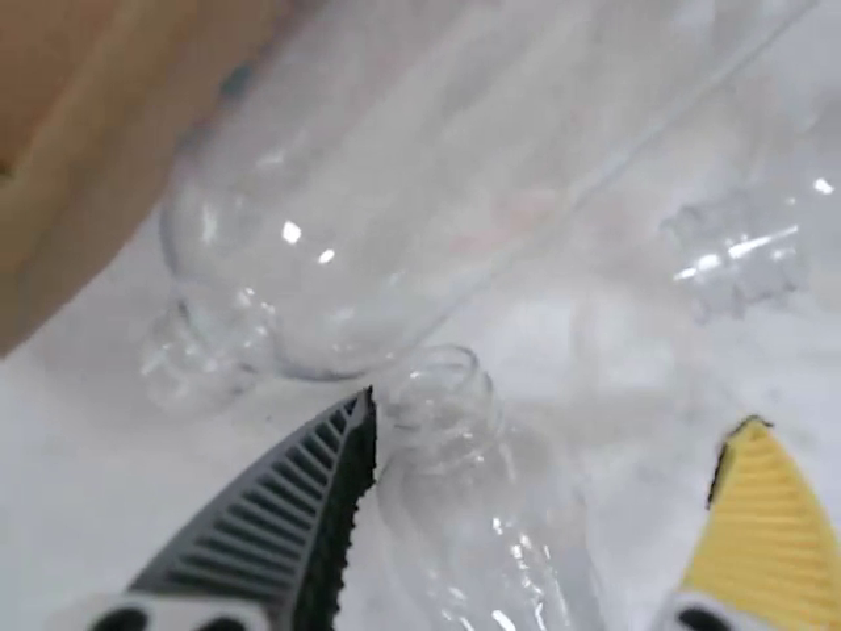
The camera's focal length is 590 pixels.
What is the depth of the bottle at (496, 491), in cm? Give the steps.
Physical span ≈ 4.6 cm
Opposite edges: (381, 514), (570, 478)
Apparent span = √((570 - 381)² + (514 - 478)²) = 192 px
Distance from the camera = focal length × physical span / apparent span = 590 × 4.6 / 192 = 14.1 cm
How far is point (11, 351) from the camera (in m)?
0.126
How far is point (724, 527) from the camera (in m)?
0.091
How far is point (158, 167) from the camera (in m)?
0.107
